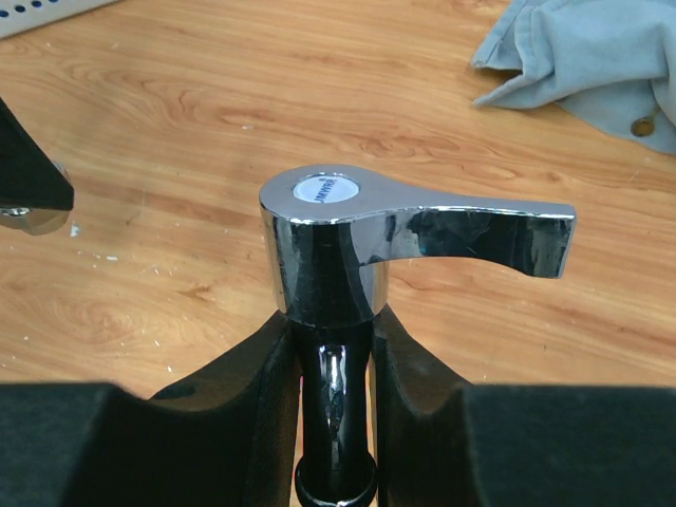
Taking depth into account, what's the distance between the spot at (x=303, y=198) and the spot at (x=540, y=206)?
2.0 inches.
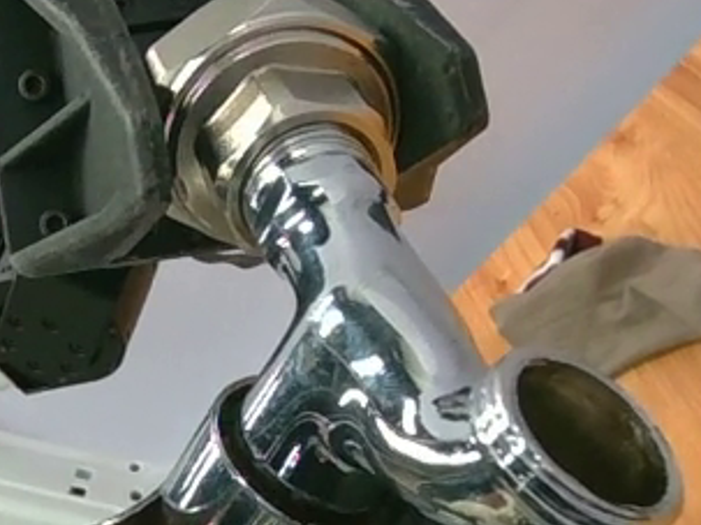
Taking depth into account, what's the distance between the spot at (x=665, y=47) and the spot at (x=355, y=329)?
26.0 inches.
